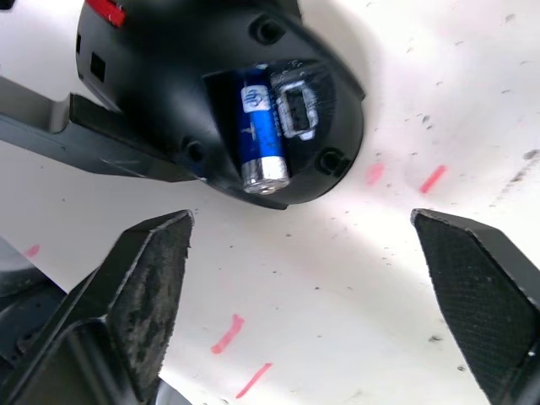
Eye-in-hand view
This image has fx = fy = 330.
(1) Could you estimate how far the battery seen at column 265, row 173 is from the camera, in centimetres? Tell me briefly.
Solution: The camera is separated from the battery seen at column 265, row 173 by 9.8cm.
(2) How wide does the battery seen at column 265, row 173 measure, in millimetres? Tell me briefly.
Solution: Width-wise, the battery seen at column 265, row 173 comes in at 13mm.
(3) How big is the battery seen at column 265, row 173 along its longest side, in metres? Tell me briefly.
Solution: The longest side of the battery seen at column 265, row 173 is approximately 0.038m.
